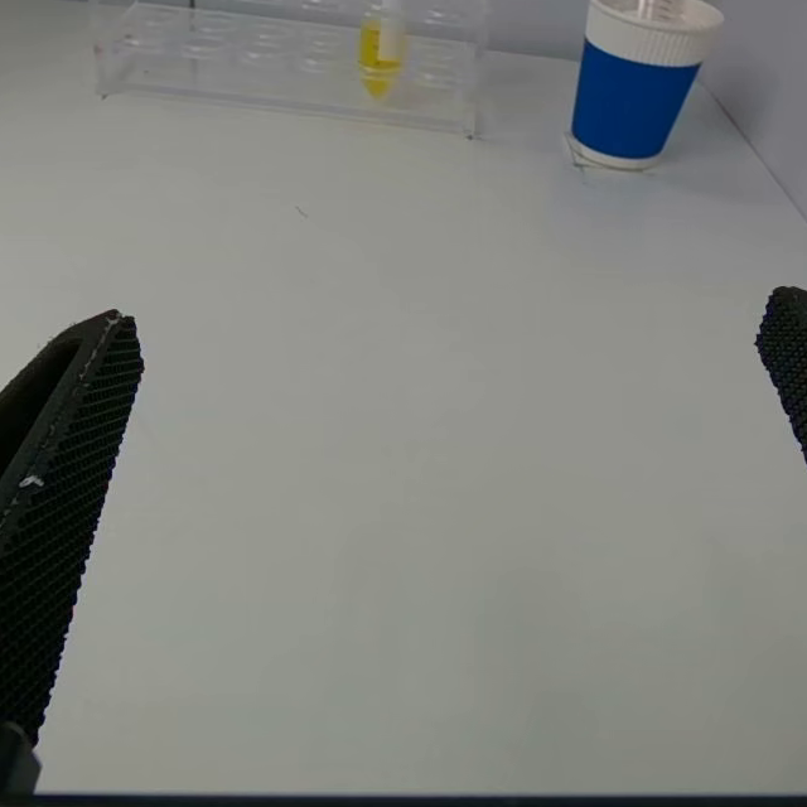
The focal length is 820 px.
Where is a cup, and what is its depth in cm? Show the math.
Pixel: (646, 52)
Edges: (631, 169), (654, 19)
Apparent size = sqrt((654 - 631)^2 + (169 - 19)^2) = 152 px
Actual size: about 9.0 cm
Depth = focal length * actual size / apparent size = 820 * 9.0 / 152 = 48.6 cm
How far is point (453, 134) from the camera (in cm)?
51.9
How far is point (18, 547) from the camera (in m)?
0.08
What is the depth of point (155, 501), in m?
0.27
